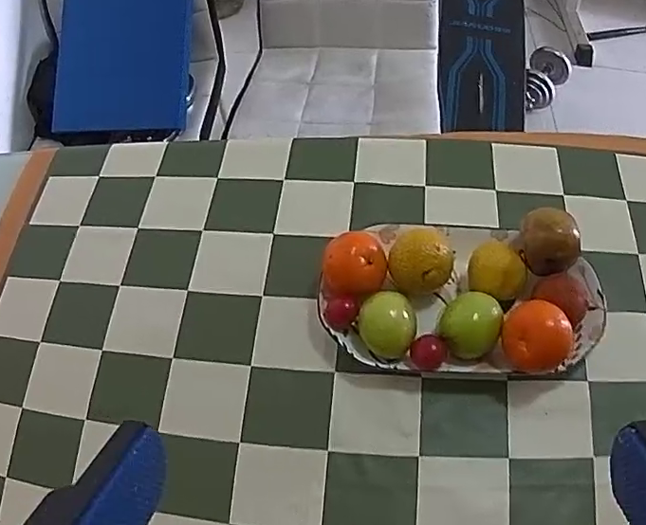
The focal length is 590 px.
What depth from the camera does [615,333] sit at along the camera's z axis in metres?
0.528

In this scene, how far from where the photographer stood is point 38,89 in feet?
3.830

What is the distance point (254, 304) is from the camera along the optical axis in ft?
1.905

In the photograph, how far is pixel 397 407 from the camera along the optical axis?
51.2 cm

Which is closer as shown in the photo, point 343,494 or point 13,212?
point 343,494

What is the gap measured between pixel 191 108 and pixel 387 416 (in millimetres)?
897

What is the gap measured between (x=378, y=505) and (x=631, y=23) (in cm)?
227.3

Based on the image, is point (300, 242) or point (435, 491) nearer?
point (435, 491)

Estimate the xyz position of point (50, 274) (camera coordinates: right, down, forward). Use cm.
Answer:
(-31.6, 1.4, 62.1)

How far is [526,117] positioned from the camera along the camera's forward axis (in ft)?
5.554

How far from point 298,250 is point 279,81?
0.714m

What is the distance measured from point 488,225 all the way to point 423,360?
0.194m

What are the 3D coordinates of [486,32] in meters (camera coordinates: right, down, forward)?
(0.497, -0.721, 1.665)

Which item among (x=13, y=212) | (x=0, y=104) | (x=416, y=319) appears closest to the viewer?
(x=416, y=319)

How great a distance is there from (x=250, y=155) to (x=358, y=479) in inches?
15.61

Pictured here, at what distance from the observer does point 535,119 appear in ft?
5.563

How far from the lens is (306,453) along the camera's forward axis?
19.54 inches

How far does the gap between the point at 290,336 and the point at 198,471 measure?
0.157m

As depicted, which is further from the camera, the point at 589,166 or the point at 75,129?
the point at 75,129

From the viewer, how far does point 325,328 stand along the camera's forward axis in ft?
1.734

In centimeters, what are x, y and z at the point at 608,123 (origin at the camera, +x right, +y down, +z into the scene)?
(91.3, -45.3, 167.8)

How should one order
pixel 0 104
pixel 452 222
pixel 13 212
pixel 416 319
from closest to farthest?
pixel 416 319, pixel 452 222, pixel 13 212, pixel 0 104

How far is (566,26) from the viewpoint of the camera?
76.96 inches
